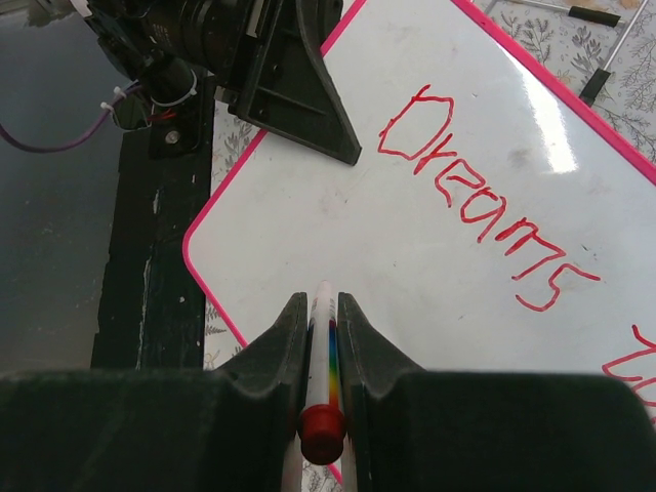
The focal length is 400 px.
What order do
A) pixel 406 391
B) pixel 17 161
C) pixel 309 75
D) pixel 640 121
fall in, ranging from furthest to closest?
pixel 17 161 → pixel 640 121 → pixel 309 75 → pixel 406 391

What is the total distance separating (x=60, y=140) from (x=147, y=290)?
0.288 m

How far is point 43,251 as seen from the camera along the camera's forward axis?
0.479 metres

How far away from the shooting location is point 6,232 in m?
0.504

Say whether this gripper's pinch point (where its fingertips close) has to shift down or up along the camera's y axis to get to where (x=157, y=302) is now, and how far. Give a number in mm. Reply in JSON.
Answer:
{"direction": "down", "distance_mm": 36}

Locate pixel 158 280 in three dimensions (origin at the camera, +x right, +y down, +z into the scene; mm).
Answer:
(-183, 32, 431)

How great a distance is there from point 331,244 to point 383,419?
22.8 cm

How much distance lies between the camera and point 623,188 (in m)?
0.196

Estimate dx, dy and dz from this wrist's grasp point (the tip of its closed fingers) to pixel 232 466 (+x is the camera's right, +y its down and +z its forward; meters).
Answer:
(-0.009, 0.005, -0.105)

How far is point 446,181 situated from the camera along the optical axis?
0.770ft

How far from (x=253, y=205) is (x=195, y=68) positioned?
332mm

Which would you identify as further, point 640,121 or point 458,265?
point 640,121

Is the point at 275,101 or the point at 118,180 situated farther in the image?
the point at 118,180

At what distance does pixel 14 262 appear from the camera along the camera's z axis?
1.580 ft

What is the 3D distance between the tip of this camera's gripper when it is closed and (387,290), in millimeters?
114

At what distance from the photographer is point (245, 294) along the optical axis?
30.8 centimetres

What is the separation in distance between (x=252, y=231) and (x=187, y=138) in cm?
26.0

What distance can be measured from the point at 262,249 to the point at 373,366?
0.224 metres

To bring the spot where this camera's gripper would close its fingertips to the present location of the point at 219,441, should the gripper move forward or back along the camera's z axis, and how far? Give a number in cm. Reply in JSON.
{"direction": "back", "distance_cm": 11.0}

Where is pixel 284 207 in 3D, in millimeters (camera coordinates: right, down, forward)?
(-31, -31, 287)

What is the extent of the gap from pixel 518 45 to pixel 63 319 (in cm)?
48.7

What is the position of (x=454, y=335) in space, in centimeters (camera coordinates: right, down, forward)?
(7.5, 5.1, 23.9)

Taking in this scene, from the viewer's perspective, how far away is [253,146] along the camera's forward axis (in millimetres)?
295

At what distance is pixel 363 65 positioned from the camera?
0.819 ft

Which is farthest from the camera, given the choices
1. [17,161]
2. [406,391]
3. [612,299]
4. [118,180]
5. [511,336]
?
[17,161]

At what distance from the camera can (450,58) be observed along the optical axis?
0.227 metres
